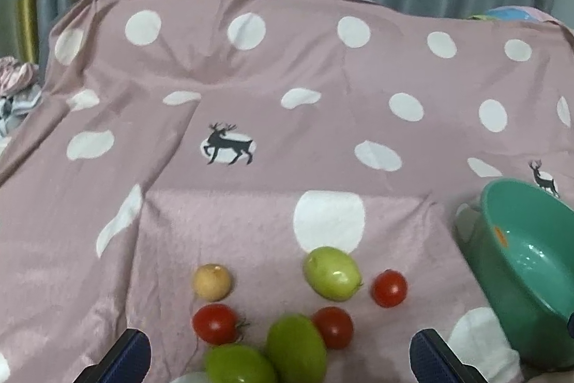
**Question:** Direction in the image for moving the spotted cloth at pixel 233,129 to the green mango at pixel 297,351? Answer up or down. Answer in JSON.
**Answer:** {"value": "down"}

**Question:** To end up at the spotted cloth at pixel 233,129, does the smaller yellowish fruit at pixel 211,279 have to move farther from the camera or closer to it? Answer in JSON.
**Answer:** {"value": "farther"}

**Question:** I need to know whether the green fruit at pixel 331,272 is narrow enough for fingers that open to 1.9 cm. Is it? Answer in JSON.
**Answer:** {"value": false}

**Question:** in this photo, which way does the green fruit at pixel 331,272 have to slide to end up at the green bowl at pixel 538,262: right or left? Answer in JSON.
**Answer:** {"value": "right"}

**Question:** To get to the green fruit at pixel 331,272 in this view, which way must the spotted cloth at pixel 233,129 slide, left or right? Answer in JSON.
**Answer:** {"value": "right"}

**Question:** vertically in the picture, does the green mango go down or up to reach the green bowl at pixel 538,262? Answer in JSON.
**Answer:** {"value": "up"}

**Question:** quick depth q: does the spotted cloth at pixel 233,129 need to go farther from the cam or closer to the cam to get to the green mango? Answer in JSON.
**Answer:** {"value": "closer"}

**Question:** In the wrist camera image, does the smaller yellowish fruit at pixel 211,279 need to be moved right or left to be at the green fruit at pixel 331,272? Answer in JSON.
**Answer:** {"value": "right"}

